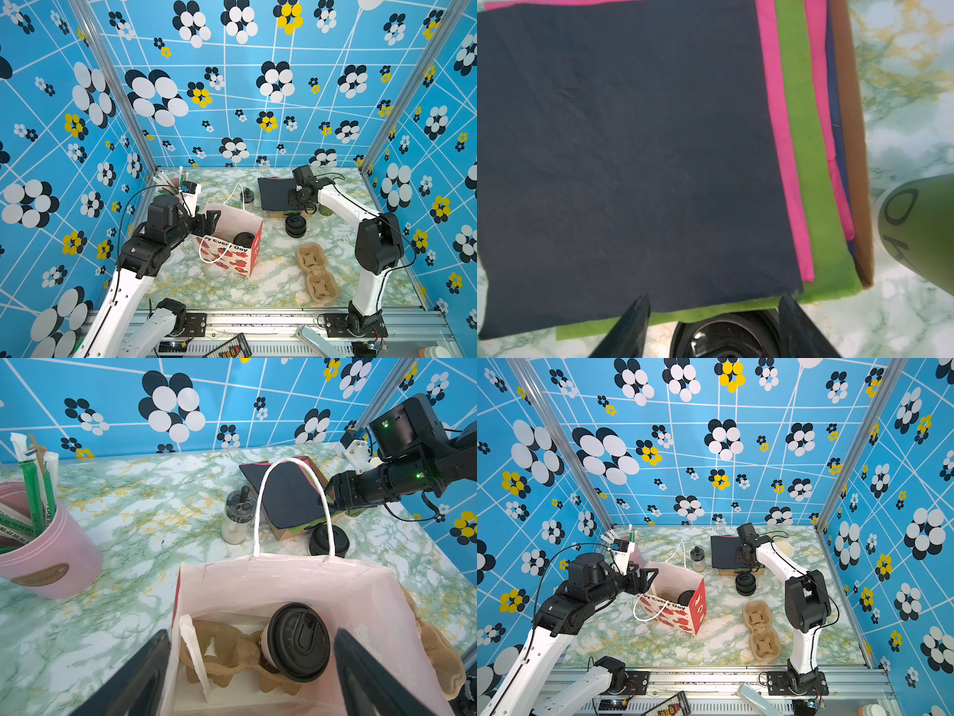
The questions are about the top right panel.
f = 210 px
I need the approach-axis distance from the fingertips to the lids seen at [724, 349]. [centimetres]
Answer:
1.7 centimetres
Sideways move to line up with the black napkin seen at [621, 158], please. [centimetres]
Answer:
Left 5.8 centimetres
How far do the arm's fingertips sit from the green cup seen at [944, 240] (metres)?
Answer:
0.125 metres
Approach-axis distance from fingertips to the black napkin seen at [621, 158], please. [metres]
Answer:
0.070 metres
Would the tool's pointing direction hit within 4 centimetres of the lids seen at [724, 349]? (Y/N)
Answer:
N
